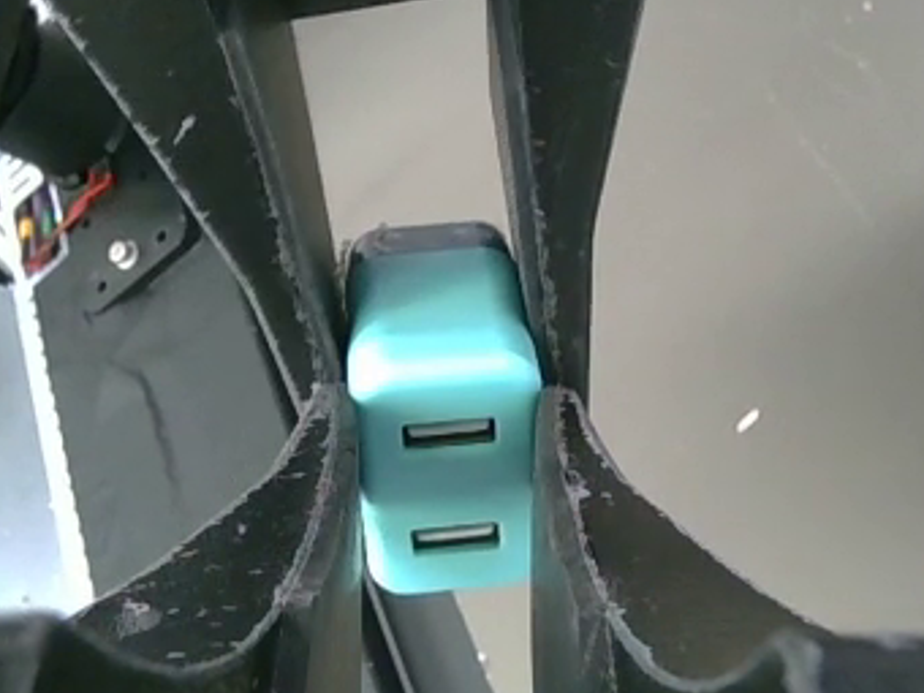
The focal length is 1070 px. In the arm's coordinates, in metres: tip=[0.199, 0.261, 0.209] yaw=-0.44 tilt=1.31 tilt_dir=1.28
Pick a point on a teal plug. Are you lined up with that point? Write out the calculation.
Teal plug: at (441, 349)
Going straight down, the gripper lands at: (459, 414)
Error right in the image ≈ 0.004 m
Error up in the image ≈ 0.005 m
Image right, in the arm's axes = (cos(yaw), sin(yaw)) = (cos(-0.44), sin(-0.44)) = (0.905, -0.426)
Image up, in the arm's axes = (-sin(yaw), cos(yaw)) = (0.426, 0.905)
Move = error right * image right + error up * image up = 0.004 * (0.905, -0.426) + 0.005 * (0.426, 0.905) = (0.006, 0.003) m
New position = tip + move = (0.199, 0.261) + (0.006, 0.003) = (0.205, 0.264) m
Length of the move = sqrt(0.006^2 + 0.003^2) = 0.007 m
Lined up (within 0.02 m)? 0.007 < 0.02, so yes
